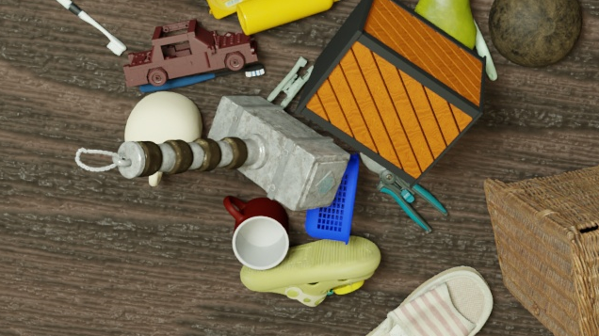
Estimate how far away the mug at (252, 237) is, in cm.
114.8
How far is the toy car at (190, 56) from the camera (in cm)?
111.3
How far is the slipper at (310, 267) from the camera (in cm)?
116.0
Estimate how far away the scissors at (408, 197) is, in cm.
117.5
